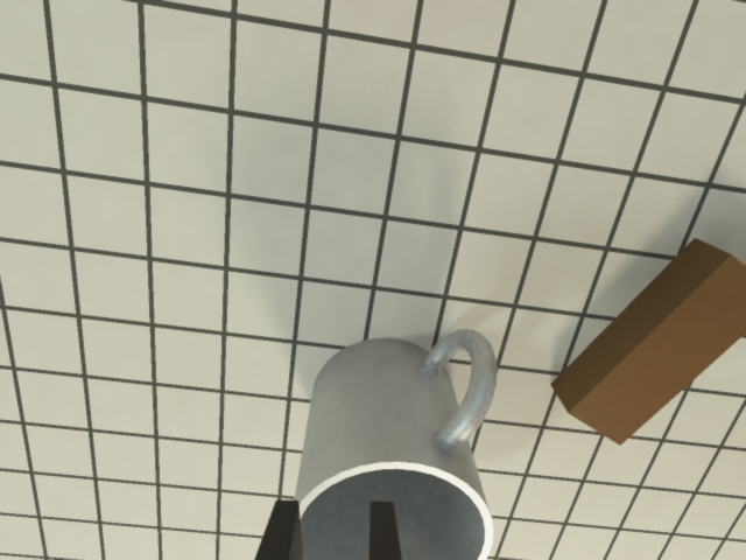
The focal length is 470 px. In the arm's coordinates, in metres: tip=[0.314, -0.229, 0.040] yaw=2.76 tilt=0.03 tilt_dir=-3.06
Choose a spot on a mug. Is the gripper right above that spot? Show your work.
Mug: at (396, 428)
Going straight down, the gripper lands at: (350, 302)
Gap right in the image ~ 0.019 m
Gap up in the image ~ -0.021 m
Image right, in the arm's axes = (cos(yaw), sin(yaw)) = (cos(2.76), sin(2.76)) = (-0.928, 0.372)
Image up, in the arm's axes = (-sin(yaw), cos(yaw)) = (-0.372, -0.928)
Move = gap right * image right + gap up * image up = 0.019 * (-0.928, 0.372) + (-0.021) * (-0.372, -0.928) = (-0.010, 0.027) m
Target = tip + move = (0.314, -0.229) + (-0.010, 0.027) = (0.304, -0.202) m
Length of the move = sqrt((-0.010)**2 + 0.027**2) = 0.029 m
Lined up (within 0.02 m)? 0.029 >= 0.02, so no
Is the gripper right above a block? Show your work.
Block: at (657, 343)
Going straight down, the gripper lands at: (350, 302)
Gap right in the image ~ 0.145 m
Gap up in the image ~ -0.011 m
Image right, in the arm's axes = (cos(yaw), sin(yaw)) = (cos(2.76), sin(2.76)) = (-0.928, 0.372)
Image up, in the arm's axes = (-sin(yaw), cos(yaw)) = (-0.372, -0.928)
Move = gap right * image right + gap up * image up = 0.145 * (-0.928, 0.372) + (-0.011) * (-0.372, -0.928) = (-0.130, 0.064) m
Target = tip + move = (0.314, -0.229) + (-0.130, 0.064) = (0.184, -0.165) m
Length of the move = sqrt((-0.130)**2 + 0.064**2) = 0.145 m
Lined up (within 0.02 m)? 0.145 >= 0.02, so no
